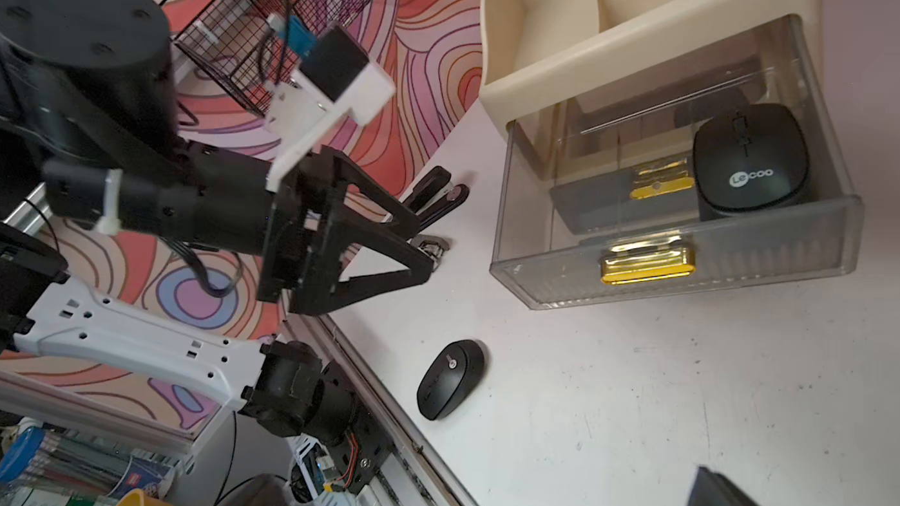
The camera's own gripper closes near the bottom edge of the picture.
depth reading for the gold handle at [656, 264]	247 mm
the mouse at [455, 374] forward distance from tips along the gripper's axis	321 mm
the mouse at [455, 374] lateral offset from the jaws	Left by 46 mm
